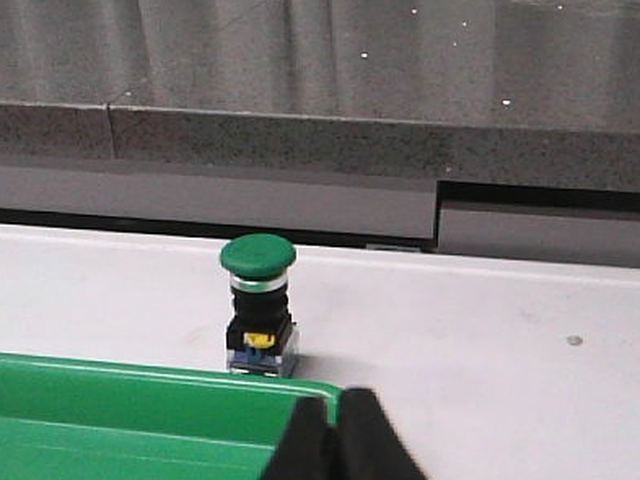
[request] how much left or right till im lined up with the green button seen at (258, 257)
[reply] 3.9 cm to the left, roughly.
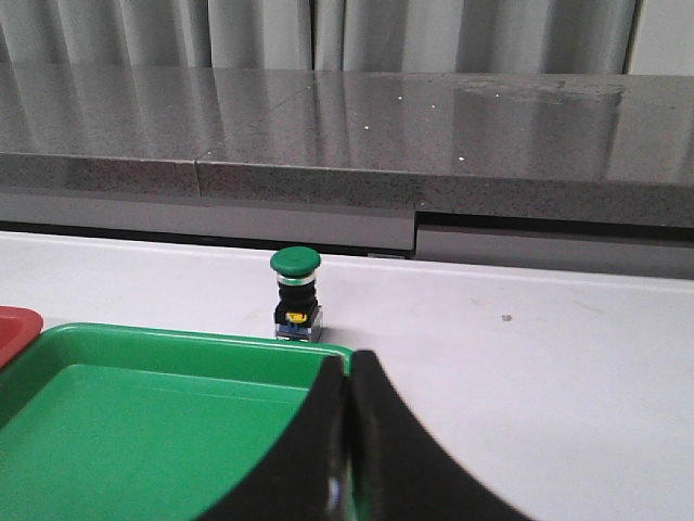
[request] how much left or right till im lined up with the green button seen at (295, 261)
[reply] 4.1 cm to the left, roughly.
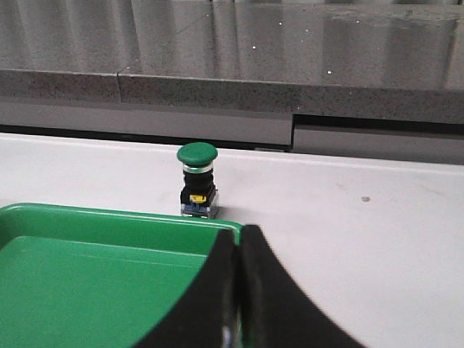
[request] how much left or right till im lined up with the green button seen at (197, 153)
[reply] 3.9 cm to the left, roughly.
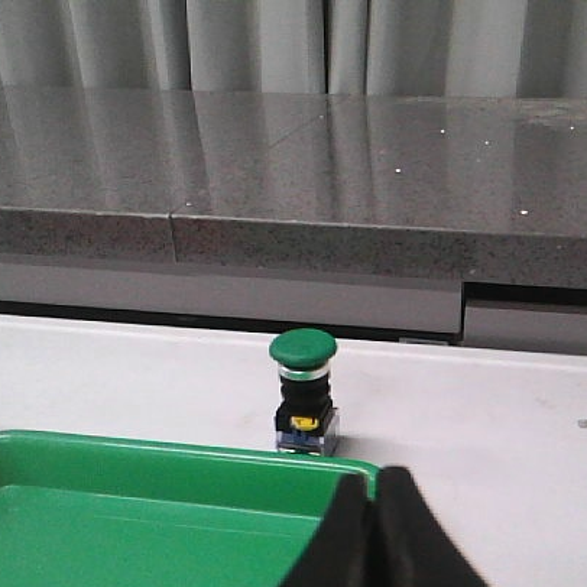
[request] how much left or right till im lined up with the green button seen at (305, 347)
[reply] 3.9 cm to the left, roughly.
